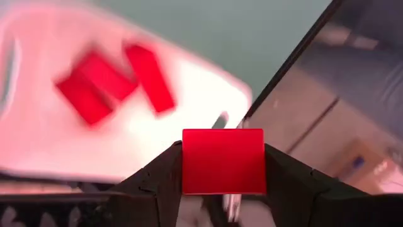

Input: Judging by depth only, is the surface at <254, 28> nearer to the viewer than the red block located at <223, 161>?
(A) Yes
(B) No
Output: (B)
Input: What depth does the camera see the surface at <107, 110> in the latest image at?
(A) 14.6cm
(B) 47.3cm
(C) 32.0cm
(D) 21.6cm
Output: (D)
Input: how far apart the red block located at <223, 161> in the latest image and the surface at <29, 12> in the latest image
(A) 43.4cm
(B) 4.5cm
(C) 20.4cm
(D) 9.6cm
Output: (C)
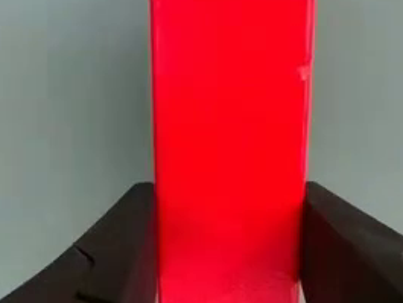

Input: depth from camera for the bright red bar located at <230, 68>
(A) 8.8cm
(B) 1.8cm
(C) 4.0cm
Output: (A)
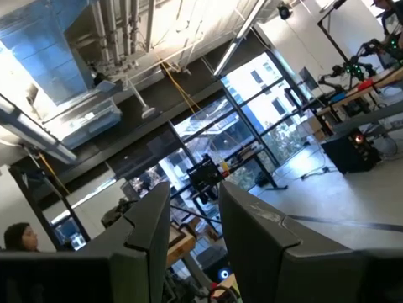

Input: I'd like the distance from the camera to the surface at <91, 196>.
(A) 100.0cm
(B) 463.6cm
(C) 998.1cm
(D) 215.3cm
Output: (B)
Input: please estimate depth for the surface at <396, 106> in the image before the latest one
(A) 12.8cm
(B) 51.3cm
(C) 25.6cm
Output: (A)
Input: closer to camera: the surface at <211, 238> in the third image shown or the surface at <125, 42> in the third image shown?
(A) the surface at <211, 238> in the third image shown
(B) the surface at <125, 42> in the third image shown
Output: (B)
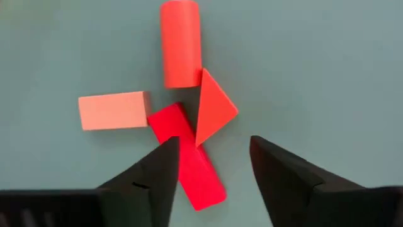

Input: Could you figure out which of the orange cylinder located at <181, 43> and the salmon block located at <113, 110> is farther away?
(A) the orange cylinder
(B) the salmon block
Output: (B)
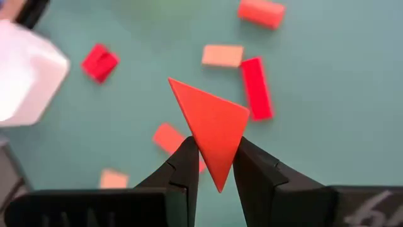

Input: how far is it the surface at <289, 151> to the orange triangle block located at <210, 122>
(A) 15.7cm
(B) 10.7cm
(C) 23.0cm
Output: (C)
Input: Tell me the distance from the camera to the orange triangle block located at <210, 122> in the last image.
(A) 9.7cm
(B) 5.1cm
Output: (A)
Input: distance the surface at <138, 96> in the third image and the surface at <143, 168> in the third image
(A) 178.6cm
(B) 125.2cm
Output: (B)
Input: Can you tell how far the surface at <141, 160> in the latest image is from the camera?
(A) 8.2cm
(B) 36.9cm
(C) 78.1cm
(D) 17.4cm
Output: (B)
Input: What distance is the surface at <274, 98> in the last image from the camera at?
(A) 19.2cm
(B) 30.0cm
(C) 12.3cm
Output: (B)
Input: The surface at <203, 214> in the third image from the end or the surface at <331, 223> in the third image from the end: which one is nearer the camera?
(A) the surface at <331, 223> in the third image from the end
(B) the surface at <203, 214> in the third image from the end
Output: (A)
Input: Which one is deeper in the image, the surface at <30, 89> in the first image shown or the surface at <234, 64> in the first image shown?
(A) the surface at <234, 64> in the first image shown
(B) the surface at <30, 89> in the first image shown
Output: (A)
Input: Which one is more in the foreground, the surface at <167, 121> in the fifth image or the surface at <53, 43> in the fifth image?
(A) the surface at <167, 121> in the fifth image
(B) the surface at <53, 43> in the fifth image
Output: (A)
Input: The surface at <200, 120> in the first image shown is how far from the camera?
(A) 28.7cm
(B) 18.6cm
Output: (A)
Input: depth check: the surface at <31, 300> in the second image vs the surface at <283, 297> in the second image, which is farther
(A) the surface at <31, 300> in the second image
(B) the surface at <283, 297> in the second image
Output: (B)
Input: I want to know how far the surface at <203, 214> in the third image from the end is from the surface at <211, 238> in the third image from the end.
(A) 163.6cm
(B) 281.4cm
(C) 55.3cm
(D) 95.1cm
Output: (C)
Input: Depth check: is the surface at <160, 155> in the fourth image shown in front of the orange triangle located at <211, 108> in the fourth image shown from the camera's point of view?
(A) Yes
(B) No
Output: (A)
